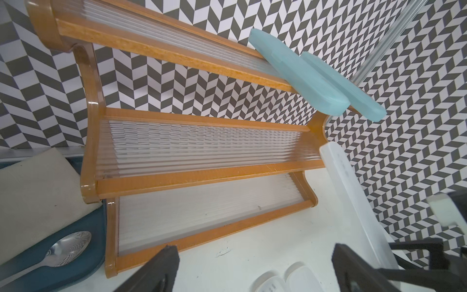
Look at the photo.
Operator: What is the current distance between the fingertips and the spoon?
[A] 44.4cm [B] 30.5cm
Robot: [B]
